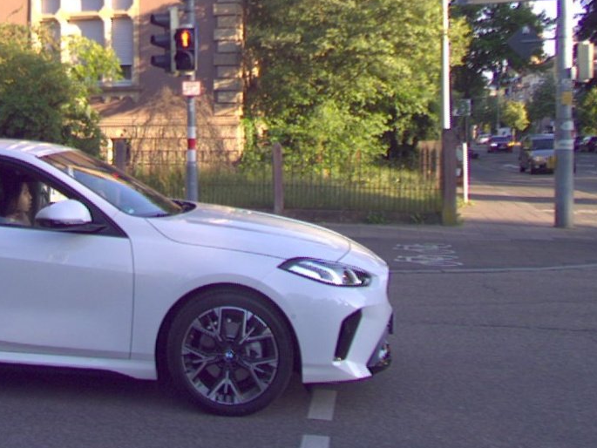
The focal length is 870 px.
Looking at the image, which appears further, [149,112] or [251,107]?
[251,107]

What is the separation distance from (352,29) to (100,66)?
206 inches

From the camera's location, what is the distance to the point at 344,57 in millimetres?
21948

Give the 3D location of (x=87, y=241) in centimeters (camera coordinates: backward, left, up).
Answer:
(-455, 111, -10)

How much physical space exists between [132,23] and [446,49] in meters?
6.96

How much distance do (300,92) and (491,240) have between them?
24.6 ft

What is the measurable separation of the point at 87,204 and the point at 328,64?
52.0 feet

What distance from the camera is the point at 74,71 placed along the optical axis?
16.9 m

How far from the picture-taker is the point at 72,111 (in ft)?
54.3

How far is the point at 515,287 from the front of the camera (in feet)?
30.7

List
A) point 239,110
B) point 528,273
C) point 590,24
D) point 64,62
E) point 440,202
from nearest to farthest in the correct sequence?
point 528,273, point 440,202, point 64,62, point 239,110, point 590,24

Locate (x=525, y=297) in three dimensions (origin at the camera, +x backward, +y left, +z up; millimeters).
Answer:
(-8680, -1974, -621)

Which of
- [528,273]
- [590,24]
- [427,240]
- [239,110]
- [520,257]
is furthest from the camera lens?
[590,24]

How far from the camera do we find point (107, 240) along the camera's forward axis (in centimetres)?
457

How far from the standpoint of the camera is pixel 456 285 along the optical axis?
9416 millimetres

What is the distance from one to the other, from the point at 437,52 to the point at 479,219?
18.0 feet

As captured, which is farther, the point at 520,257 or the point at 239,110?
the point at 239,110

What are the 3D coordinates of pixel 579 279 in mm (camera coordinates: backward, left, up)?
(-9892, -2751, -510)

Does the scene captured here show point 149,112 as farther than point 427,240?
Yes

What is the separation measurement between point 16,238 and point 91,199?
17.9 inches

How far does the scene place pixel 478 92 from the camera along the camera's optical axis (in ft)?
204

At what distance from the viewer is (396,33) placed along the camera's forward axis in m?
19.0

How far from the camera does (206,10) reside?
65.0ft
